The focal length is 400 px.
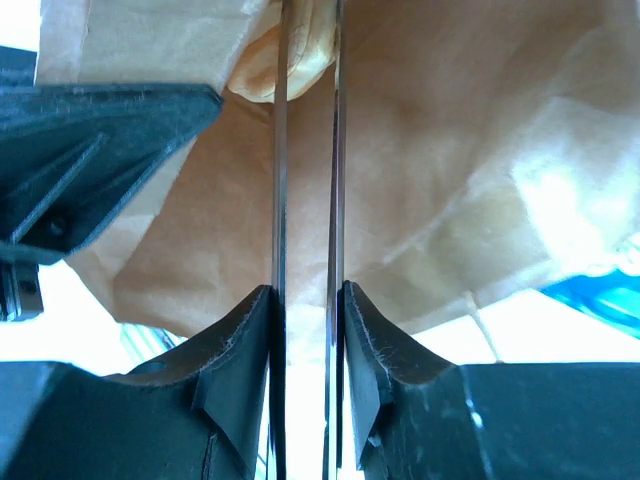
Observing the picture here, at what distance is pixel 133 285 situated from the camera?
0.661 ft

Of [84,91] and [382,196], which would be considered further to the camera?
[382,196]

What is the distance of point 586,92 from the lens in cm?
15.1

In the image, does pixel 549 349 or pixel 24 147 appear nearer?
pixel 24 147

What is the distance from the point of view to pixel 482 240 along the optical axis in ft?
0.568

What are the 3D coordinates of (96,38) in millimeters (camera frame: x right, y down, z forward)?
(-62, -56, 107)

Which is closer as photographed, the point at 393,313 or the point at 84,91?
the point at 84,91

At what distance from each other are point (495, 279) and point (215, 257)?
14.7 centimetres

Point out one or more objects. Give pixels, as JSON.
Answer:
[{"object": "small pale golden pastry", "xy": [262, 70]}]

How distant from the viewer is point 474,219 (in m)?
0.175

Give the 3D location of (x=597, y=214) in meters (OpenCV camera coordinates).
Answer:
(0.103, -0.011, 0.145)

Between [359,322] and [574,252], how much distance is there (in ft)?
0.330

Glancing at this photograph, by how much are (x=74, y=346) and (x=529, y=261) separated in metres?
0.641

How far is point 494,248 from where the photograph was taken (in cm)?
17.0

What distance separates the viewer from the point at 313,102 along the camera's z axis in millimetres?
206

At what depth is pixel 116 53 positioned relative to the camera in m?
0.111

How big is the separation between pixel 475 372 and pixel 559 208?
14.9 cm

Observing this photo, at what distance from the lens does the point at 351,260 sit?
0.206 meters
